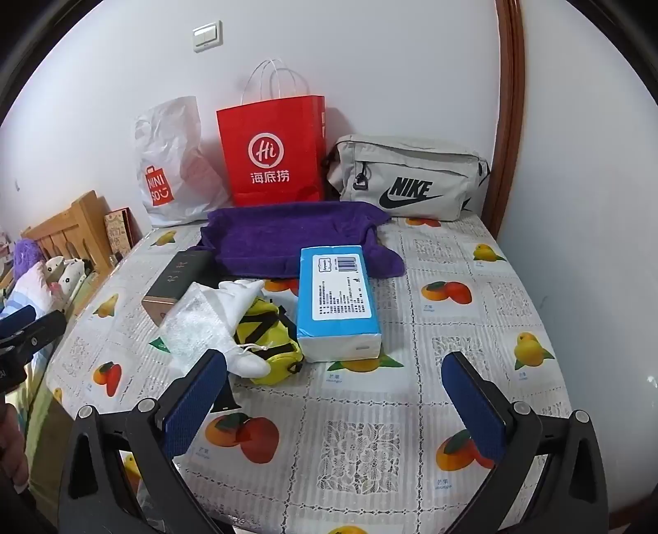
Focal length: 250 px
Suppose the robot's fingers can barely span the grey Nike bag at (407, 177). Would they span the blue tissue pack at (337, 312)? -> yes
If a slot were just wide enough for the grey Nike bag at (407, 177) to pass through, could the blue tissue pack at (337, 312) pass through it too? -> yes
